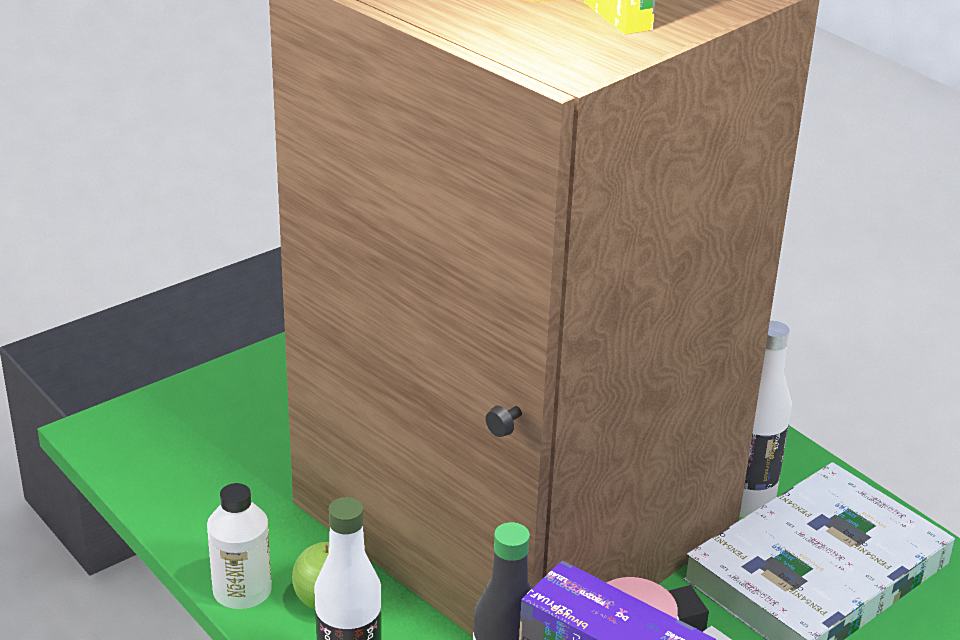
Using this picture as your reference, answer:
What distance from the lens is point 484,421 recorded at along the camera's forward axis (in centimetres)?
143.7

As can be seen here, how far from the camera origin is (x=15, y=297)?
3.730 metres

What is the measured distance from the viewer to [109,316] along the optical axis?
3.020 m

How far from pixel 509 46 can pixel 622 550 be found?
54.2cm

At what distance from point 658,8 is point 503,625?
0.550 meters

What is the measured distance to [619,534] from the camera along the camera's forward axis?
1.556 metres

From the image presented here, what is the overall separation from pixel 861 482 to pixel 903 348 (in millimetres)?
1982

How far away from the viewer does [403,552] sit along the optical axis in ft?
5.331

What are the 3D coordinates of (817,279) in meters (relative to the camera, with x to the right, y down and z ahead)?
(0.821, -0.098, 3.895)

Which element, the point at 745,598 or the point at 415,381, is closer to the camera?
the point at 415,381

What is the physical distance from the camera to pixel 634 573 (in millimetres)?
1614

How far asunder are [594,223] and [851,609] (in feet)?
1.781

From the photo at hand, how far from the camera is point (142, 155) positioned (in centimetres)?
432.4

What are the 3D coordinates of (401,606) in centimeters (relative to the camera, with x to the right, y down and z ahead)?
(-8.0, 29.1, 162.7)

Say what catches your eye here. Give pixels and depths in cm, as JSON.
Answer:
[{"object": "bottle", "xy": [504, 586], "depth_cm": 139.1}]

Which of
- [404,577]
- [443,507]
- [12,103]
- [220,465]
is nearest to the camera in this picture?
[443,507]

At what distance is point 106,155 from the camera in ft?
14.166

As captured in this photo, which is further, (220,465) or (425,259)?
(220,465)
